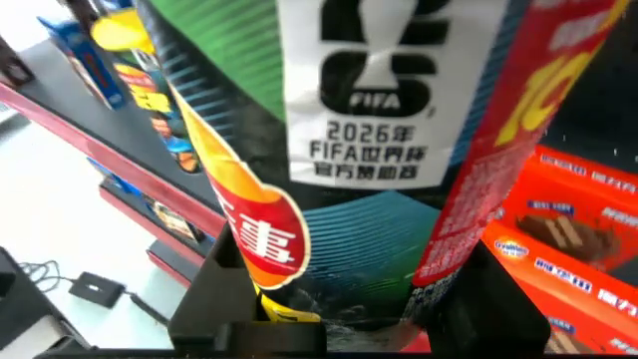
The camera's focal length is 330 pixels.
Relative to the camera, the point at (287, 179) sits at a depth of 2 inches.
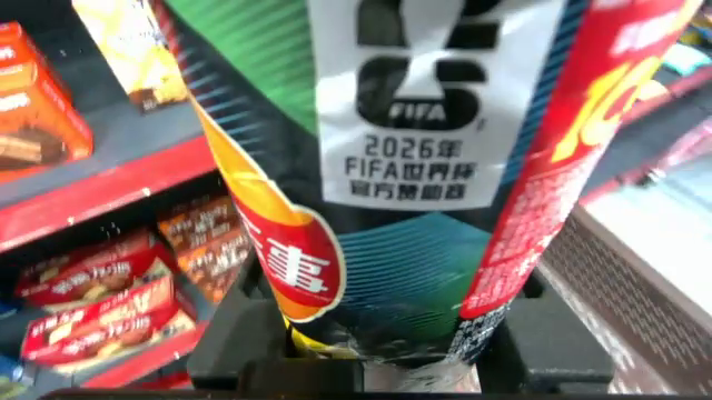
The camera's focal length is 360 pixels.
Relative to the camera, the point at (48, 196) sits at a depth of 16 inches.
